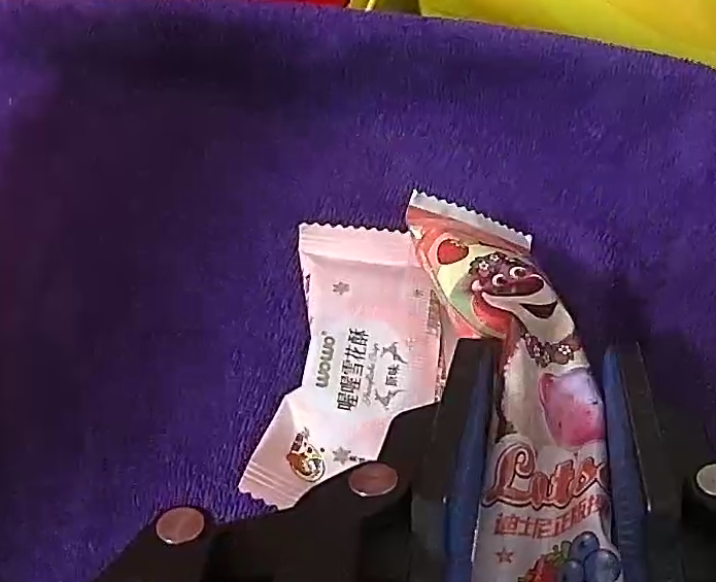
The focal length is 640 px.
Operator: How much distance separates the camera from the point at 138,374?
a. 37 cm
b. 17 cm
Robot: b
Operator: Check the photo: how much farther is the point at 480,108 than the point at 590,507?
a. 7 cm
b. 14 cm
c. 2 cm
d. 3 cm
Robot: a
Operator: Which lies at a shorter distance from the camera: the point at 105,493 or the point at 156,216?
a. the point at 156,216
b. the point at 105,493
Robot: b
Operator: What is the direct line distance between the point at 156,216 and the point at 105,493?
a. 15 cm
b. 8 cm
Robot: b
Operator: What's the range from the camera to the point at 623,196?
a. 14 cm
b. 24 cm
c. 9 cm
Robot: a
Operator: What depth does the camera see the point at 709,323 at?
a. 12 cm
b. 50 cm
c. 19 cm
d. 31 cm
Robot: a
Operator: How far do you reckon the point at 138,374 is from the point at 590,507?
a. 8 cm
b. 12 cm
c. 3 cm
d. 5 cm
Robot: b
